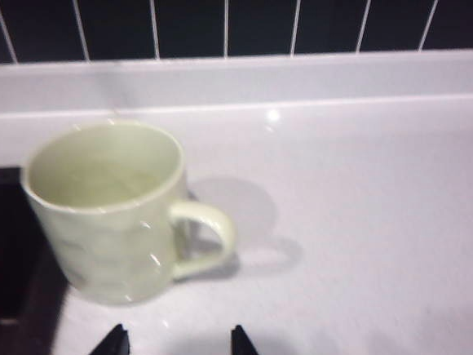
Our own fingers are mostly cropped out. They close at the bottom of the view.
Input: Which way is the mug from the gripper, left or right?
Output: left
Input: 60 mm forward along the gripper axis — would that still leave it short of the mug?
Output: yes
